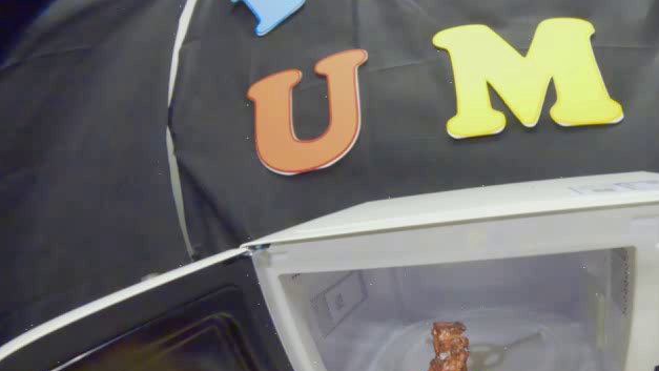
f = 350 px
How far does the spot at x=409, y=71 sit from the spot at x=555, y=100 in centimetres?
The distance from the spot at x=555, y=100 to the spot at x=409, y=71 is 30.2 cm.

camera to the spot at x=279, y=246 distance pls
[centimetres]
The depth at the spot at x=279, y=246 is 28.3 cm.

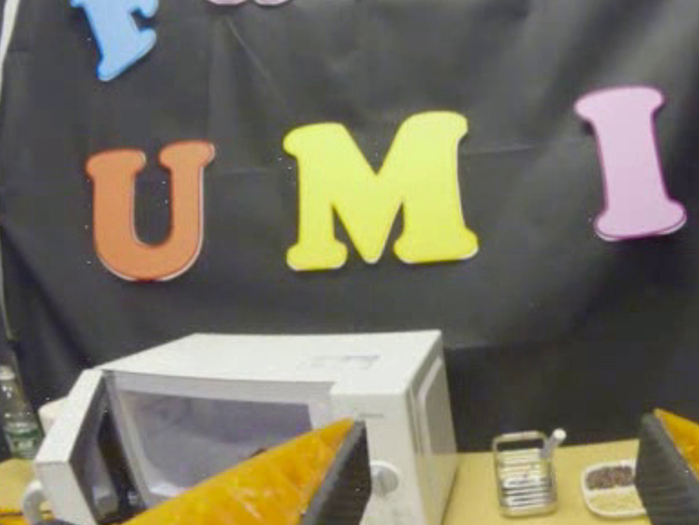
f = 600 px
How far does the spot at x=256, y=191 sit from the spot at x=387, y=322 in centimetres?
The distance from the spot at x=387, y=322 to the spot at x=256, y=191 is 37.3 cm.

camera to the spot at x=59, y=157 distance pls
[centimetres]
The depth at the spot at x=59, y=157 is 114.7 cm.

